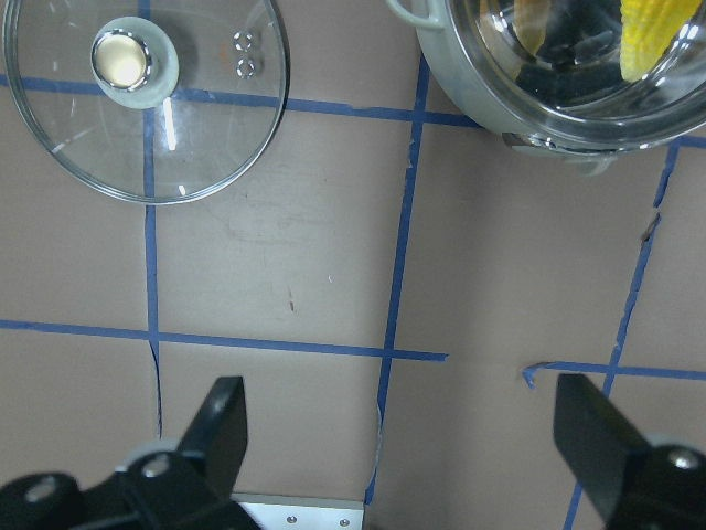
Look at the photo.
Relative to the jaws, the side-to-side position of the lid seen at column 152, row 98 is 188 mm to the left.
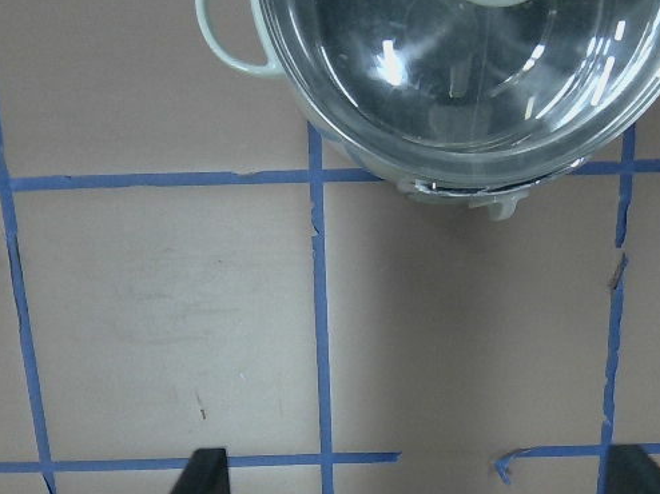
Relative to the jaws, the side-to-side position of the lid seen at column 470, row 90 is 50 mm to the right.
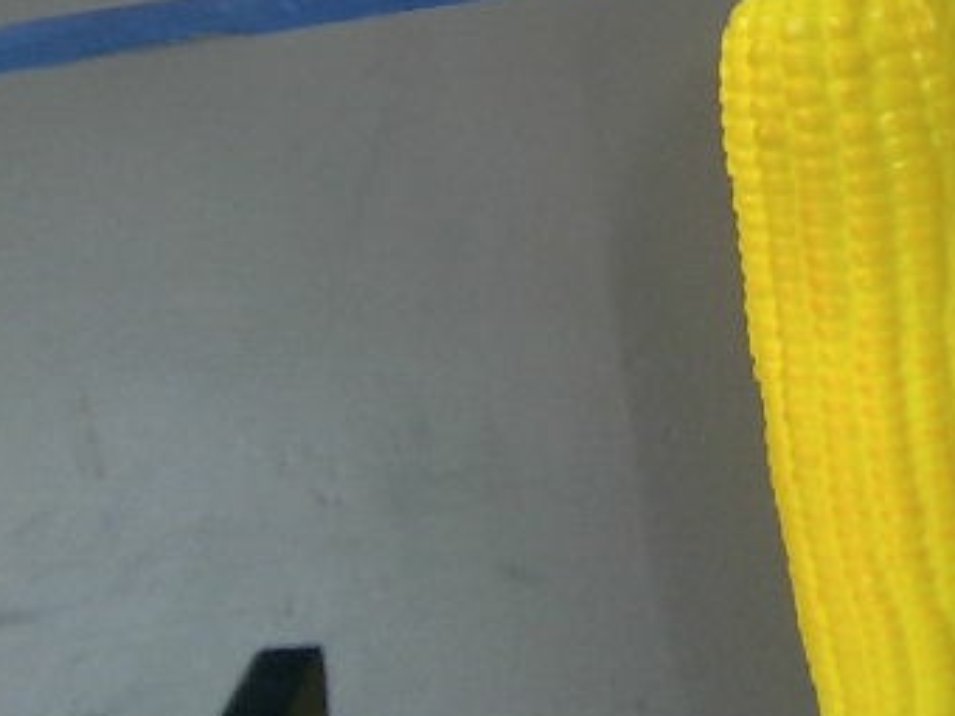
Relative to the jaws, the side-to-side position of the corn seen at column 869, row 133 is 29 mm to the right.
